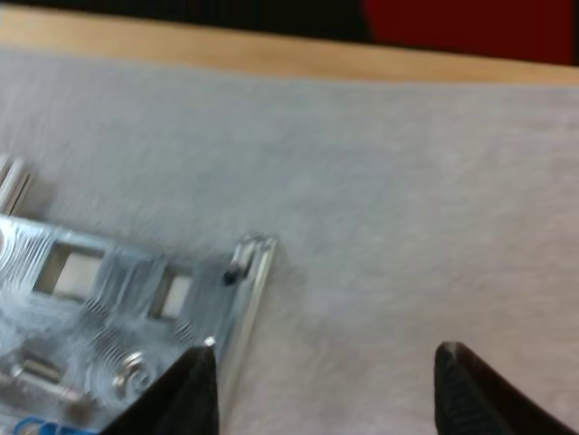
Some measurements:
> I'm trying to tell which is farther from the camera, point (x=219, y=107) or point (x=330, y=323).
Probably point (x=219, y=107).
> Is point (x=104, y=301) further away from the camera than point (x=175, y=421)?
yes
> Could you tell me how far apart point (x=299, y=128) and point (x=219, y=107) really are?
Somewhere around 8.1 centimeters.
> How far away does point (x=299, y=128) sit from the point where this was shot?
The depth is 51.5 centimeters.
> What depth would a depth sensor at the camera report for point (x=366, y=386)?
The depth is 40.2 centimeters.
> Depth reading at point (x=135, y=362)?
Roughly 35.9 centimeters from the viewpoint.
